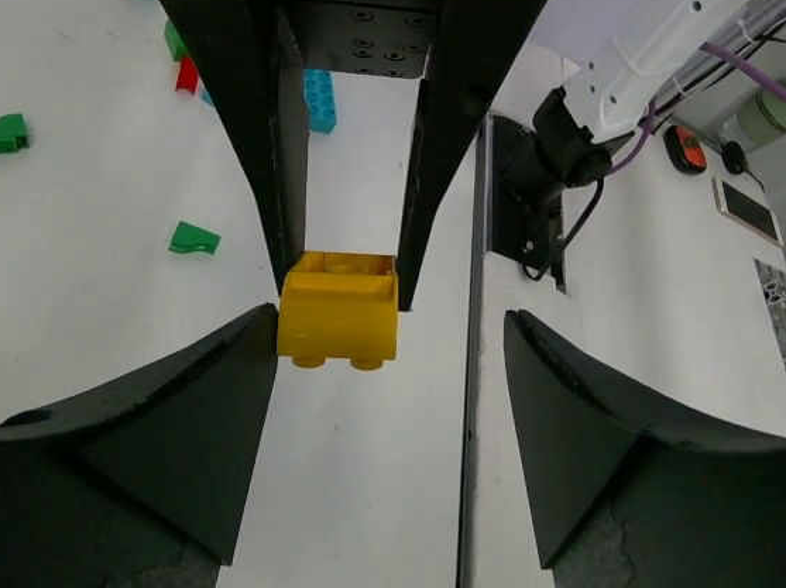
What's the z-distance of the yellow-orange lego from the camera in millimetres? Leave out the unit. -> 147
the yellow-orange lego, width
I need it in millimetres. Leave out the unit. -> 30
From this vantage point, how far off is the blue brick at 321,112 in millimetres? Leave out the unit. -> 518
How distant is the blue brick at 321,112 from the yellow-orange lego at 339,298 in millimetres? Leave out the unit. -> 404
